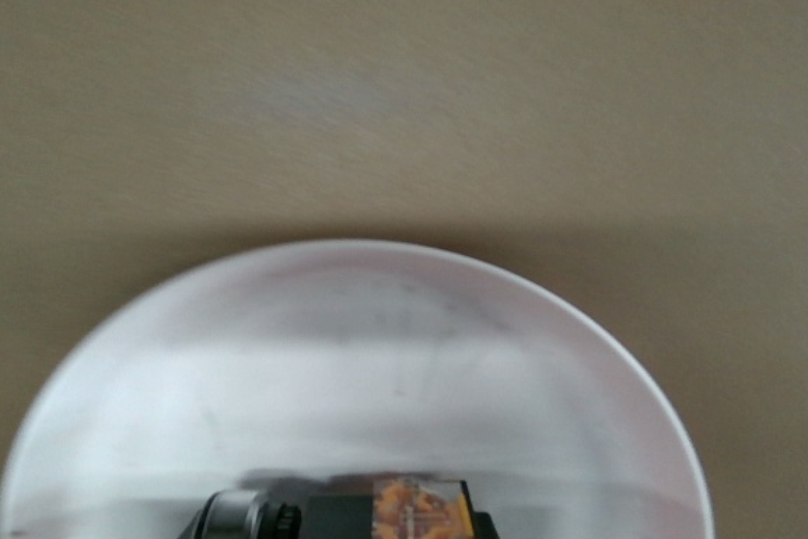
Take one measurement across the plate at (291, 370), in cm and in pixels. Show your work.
True size ≈ 16.4 cm
Edges: (25, 417), (690, 442)
Apparent size = √((690 − 25)² + (442 − 417)²) = 665 px
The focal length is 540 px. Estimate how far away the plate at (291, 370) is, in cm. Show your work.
Distance from the camera = focal length × true size / apparent size = 540 × 16.4 / 665 = 13.3 cm
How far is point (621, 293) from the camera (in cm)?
14.1
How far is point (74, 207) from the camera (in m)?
0.14
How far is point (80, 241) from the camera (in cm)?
13.9
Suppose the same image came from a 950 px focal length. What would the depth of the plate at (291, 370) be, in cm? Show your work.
Distance from the camera = focal length × true size / apparent size = 950 × 16.4 / 665 = 23.4 cm
